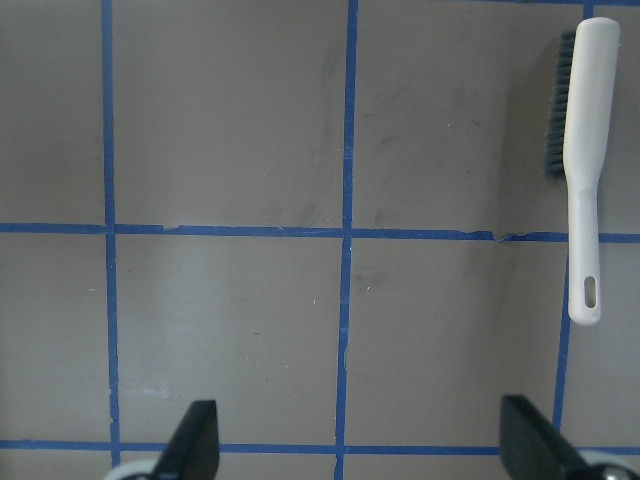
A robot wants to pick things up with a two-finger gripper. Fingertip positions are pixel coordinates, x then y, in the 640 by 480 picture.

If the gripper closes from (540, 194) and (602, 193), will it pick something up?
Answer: Yes

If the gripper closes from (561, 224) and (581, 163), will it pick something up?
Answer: No

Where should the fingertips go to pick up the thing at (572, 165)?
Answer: [[530, 163], [606, 171]]

